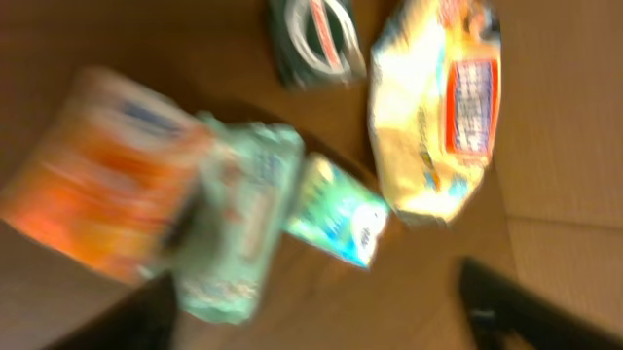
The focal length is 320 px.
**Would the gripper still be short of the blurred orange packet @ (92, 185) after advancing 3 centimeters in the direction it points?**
Yes

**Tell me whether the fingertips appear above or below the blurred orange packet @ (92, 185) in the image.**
Below

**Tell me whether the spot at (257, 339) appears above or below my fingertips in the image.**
Below

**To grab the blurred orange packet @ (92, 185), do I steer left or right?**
Left

